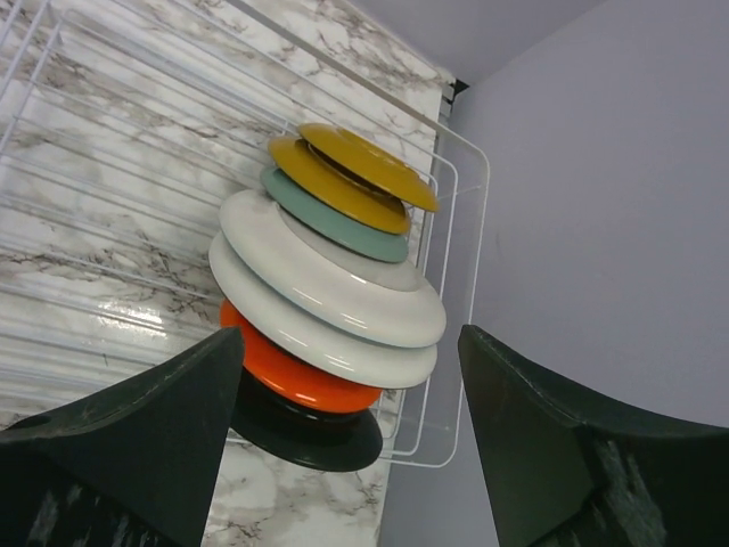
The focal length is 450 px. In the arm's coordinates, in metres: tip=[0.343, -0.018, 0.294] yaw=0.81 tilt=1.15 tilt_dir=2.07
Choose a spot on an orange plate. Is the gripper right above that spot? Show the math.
Orange plate: at (304, 384)
Where the gripper would land: (176, 351)
Error right in the picture ≈ 0.065 m
Error up in the picture ≈ -0.025 m
Picture right, in the arm's axes = (cos(yaw), sin(yaw)) = (cos(0.81), sin(0.81)) = (0.689, 0.724)
Picture up, in the arm's axes = (-sin(yaw), cos(yaw)) = (-0.724, 0.689)
Move = error right · picture right + error up · picture up = 0.065 · (0.689, 0.724) + (-0.025) · (-0.724, 0.689) = (0.063, 0.030) m
Target = tip + move = (0.343, -0.018) + (0.063, 0.030) = (0.406, 0.012) m
Length of the move = √(0.063² + 0.030²) = 0.070 m
Lined up (within 0.02 m)? 0.070 ≥ 0.02, so no
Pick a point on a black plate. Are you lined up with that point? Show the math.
Black plate: at (314, 439)
Where the gripper would land: (176, 351)
Error right in the picture ≈ 0.070 m
Error up in the picture ≈ -0.062 m
Picture right, in the arm's axes = (cos(yaw), sin(yaw)) = (cos(0.81), sin(0.81)) = (0.689, 0.724)
Picture up, in the arm's axes = (-sin(yaw), cos(yaw)) = (-0.724, 0.689)
Move = error right · picture right + error up · picture up = 0.070 · (0.689, 0.724) + (-0.062) · (-0.724, 0.689) = (0.093, 0.008) m
Target = tip + move = (0.343, -0.018) + (0.093, 0.008) = (0.436, -0.010) m
Length of the move = √(0.093² + 0.008²) = 0.093 m
Lined up (within 0.02 m)? 0.093 ≥ 0.02, so no
